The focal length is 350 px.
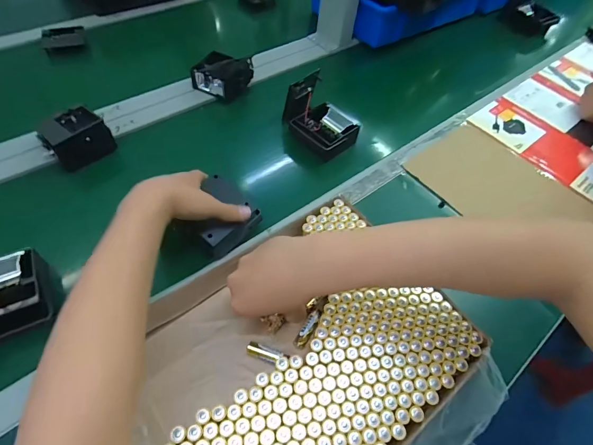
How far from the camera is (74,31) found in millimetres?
775

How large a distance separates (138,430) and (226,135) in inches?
20.83

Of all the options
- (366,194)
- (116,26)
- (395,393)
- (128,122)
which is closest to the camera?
(395,393)

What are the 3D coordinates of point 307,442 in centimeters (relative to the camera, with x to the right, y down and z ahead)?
(1.0, 19.7, 31.7)

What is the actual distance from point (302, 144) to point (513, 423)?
765 millimetres

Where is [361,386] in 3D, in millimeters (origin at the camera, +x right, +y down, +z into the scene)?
(64, 161, 346)

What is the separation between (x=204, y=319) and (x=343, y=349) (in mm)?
176

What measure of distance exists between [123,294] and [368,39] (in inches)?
30.83

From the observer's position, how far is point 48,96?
2.737ft

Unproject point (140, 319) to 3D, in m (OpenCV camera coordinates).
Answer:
(-0.130, 0.080, 0.293)

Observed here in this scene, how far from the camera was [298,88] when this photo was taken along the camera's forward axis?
1.998 feet

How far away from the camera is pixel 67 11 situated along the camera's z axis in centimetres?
108.3

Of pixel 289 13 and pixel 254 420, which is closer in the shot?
pixel 254 420

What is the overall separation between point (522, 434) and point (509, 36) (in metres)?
0.987

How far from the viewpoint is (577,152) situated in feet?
2.162

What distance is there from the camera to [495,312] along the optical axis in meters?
0.717

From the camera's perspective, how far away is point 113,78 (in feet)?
2.872

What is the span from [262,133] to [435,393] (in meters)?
0.554

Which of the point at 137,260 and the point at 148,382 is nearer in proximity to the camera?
the point at 137,260

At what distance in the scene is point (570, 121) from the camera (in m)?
0.700

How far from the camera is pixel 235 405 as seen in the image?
32.8cm

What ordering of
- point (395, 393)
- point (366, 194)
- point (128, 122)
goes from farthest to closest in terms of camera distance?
point (128, 122) > point (366, 194) > point (395, 393)

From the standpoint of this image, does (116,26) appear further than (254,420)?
Yes
